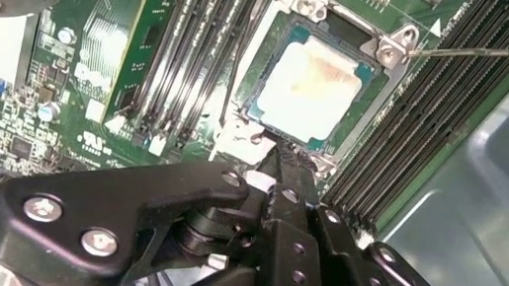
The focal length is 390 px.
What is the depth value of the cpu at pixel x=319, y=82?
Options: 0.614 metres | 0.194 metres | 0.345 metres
0.194 metres
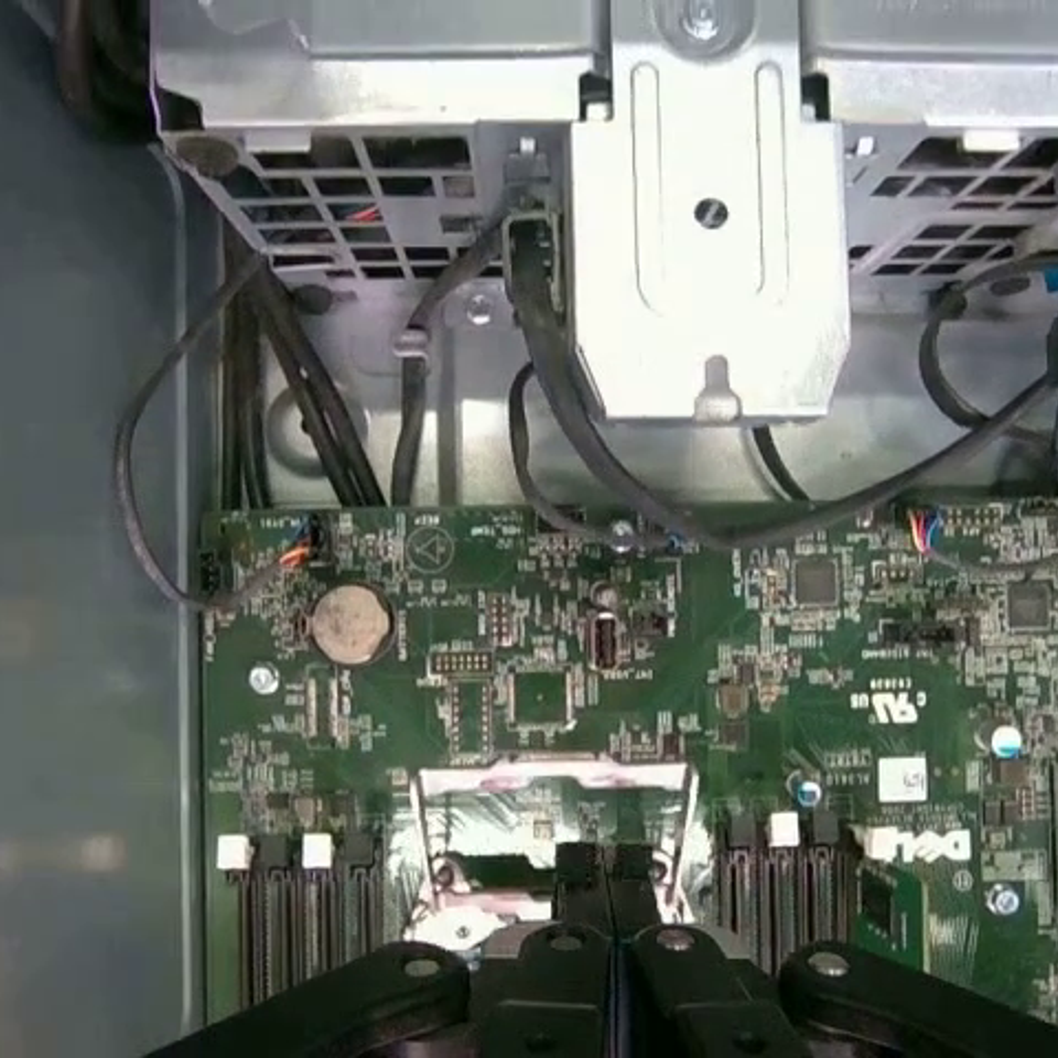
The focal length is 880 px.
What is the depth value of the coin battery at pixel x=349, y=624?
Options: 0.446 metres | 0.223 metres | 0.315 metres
0.223 metres
